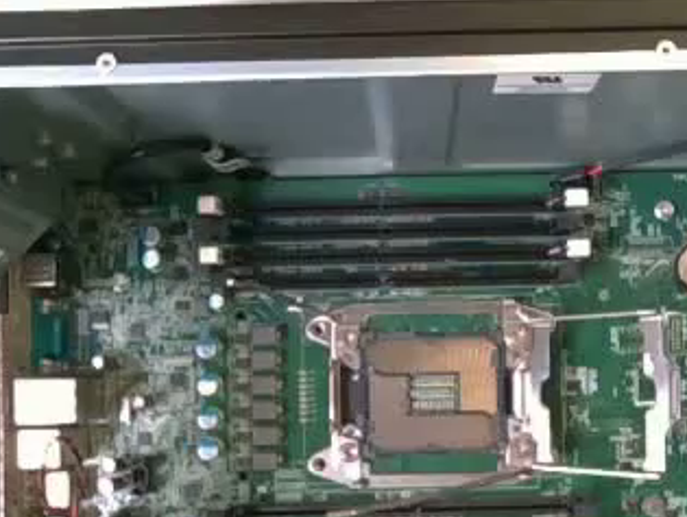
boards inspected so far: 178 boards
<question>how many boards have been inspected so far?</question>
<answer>178 boards have been inspected so far.</answer>
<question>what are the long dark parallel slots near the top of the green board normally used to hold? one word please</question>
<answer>memory</answer>
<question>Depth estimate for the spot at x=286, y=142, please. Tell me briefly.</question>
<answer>13.1 inches from the camera.</answer>
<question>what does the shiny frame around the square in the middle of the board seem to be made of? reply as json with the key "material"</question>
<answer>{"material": "metal"}</answer>
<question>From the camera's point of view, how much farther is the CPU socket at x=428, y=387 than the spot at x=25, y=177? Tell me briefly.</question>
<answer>1.9 inches.</answer>
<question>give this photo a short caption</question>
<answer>inside an open computer case</answer>
